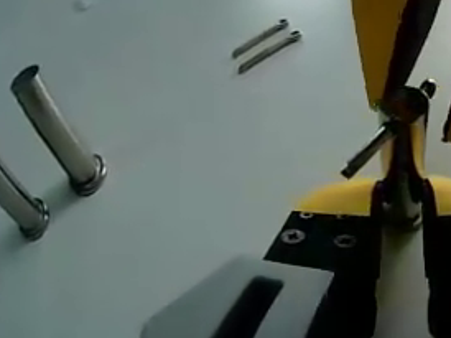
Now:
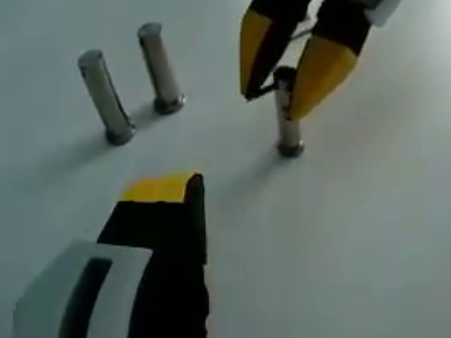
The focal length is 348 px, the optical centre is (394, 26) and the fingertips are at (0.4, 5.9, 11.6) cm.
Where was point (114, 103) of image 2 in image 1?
[9, 186]
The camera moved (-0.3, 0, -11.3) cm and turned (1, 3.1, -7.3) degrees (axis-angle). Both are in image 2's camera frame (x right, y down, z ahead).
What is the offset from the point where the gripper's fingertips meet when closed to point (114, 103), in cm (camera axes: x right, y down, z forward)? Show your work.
Same point in image 1: (9, 186)
Lens distortion: too large to triangulate
Depth ≈ 16.7 cm
Right of the camera ≈ -18.1 cm
Down from the camera ≈ 5.0 cm
From the fingertips = (right, down, depth) − fingertips = (-18.1, 5.0, 16.7) − (0.4, 5.9, 11.6) = (-18.5, -0.9, 5.1) cm
Between the fingers? no
